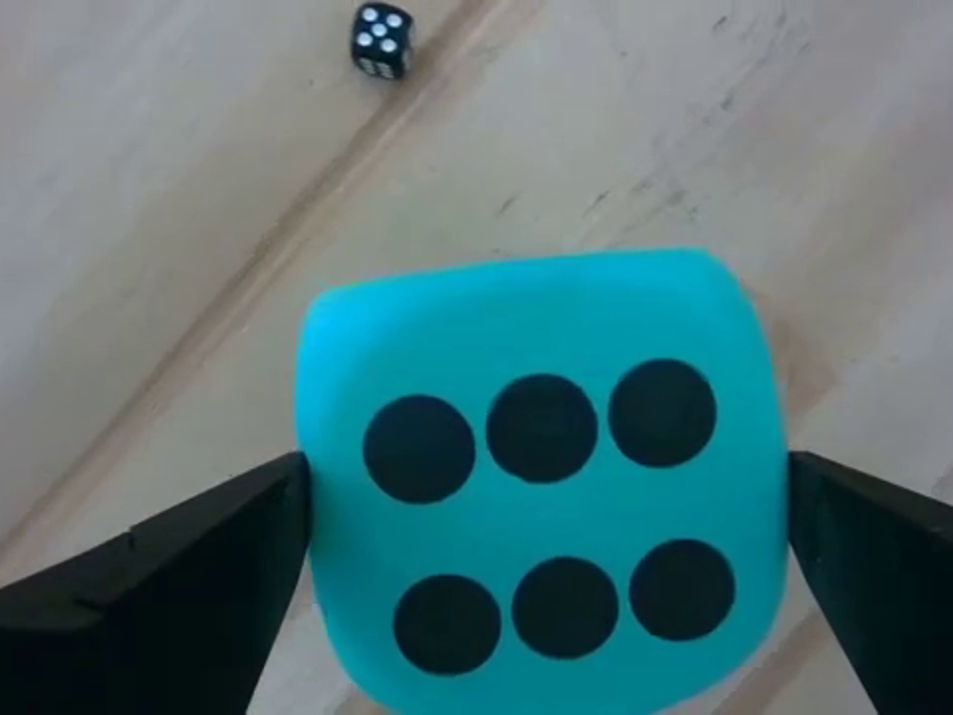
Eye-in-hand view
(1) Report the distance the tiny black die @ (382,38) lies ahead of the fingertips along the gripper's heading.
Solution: roughly 74 millimeters
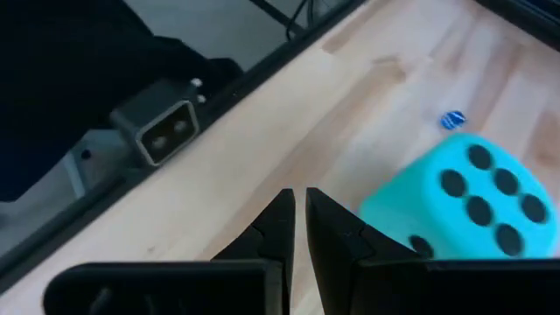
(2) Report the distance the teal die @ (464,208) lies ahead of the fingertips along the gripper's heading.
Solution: roughly 35 millimeters
